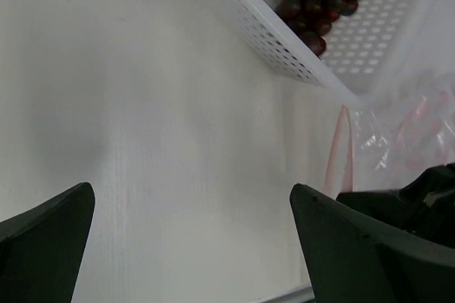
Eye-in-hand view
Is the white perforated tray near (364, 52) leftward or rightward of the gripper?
right
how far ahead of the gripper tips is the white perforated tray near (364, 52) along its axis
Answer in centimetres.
20.3
